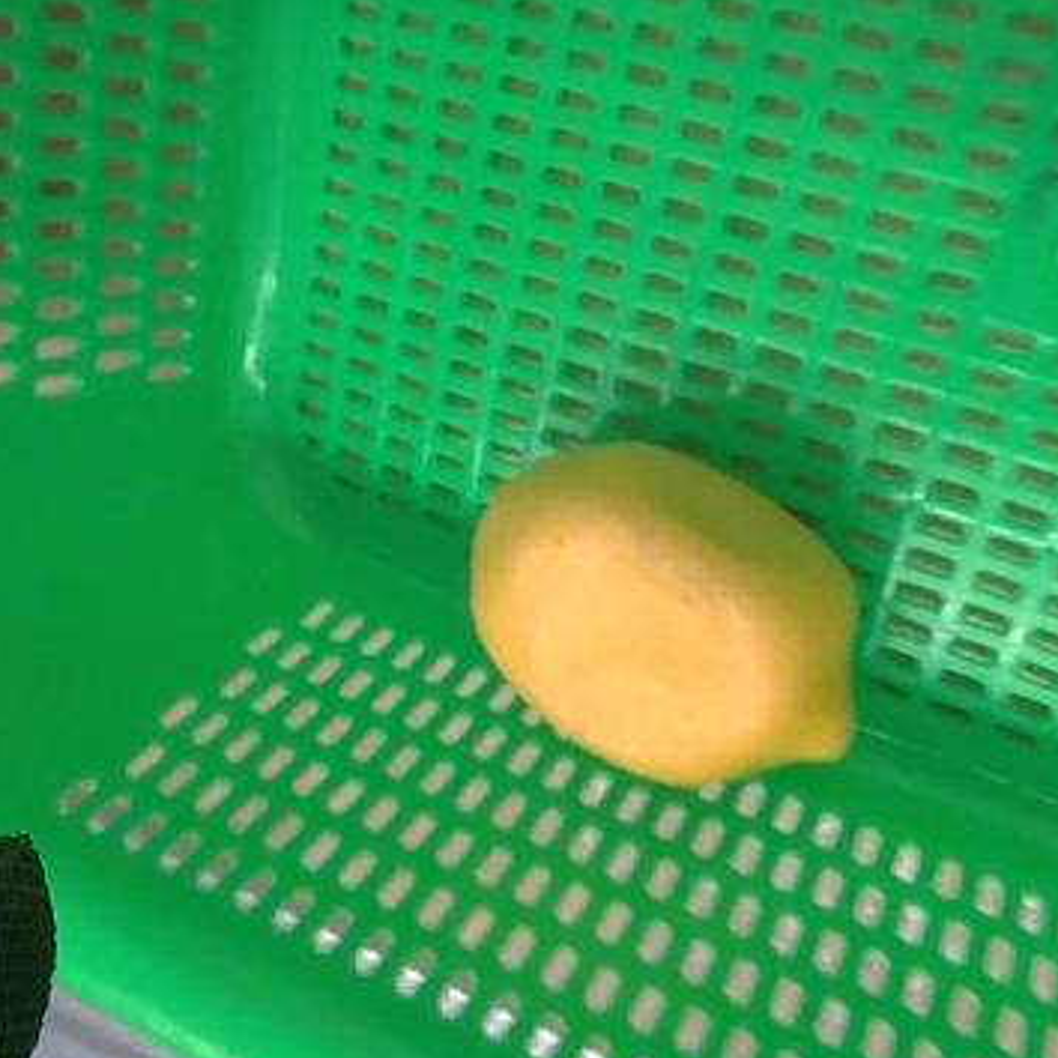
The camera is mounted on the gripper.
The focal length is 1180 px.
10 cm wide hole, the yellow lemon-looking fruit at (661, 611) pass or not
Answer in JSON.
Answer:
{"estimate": true}
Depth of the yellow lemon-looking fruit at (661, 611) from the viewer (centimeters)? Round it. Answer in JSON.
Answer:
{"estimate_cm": 17}
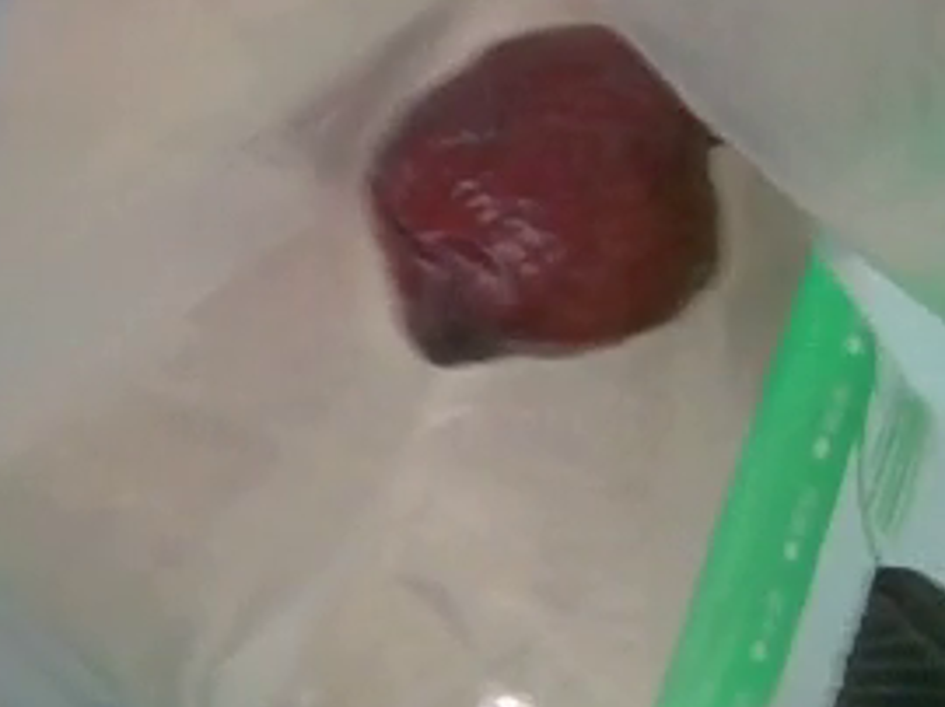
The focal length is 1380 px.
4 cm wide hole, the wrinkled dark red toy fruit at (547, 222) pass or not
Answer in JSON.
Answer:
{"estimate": false}
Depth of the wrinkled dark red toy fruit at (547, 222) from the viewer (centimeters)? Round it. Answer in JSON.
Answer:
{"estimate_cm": 29}
